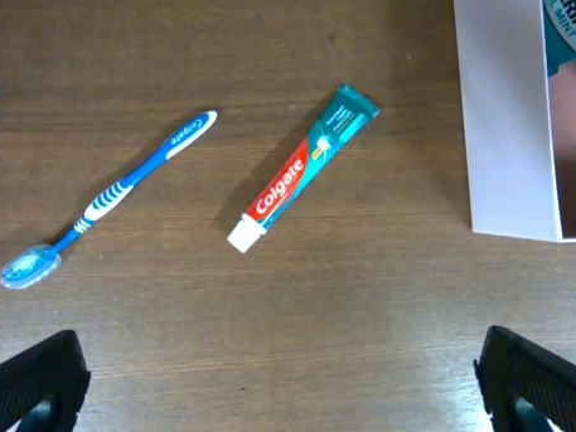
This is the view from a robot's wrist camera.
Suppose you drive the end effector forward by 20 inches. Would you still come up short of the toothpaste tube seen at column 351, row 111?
No

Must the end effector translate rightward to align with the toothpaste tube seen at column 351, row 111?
Yes

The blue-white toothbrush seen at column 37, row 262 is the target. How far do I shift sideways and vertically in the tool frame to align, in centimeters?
Left 17.1 centimeters / down 8.7 centimeters

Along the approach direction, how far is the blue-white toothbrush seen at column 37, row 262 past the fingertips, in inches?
6.5 inches

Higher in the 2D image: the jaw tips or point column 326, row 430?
The jaw tips

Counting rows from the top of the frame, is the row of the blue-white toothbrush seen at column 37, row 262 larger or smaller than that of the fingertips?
Smaller

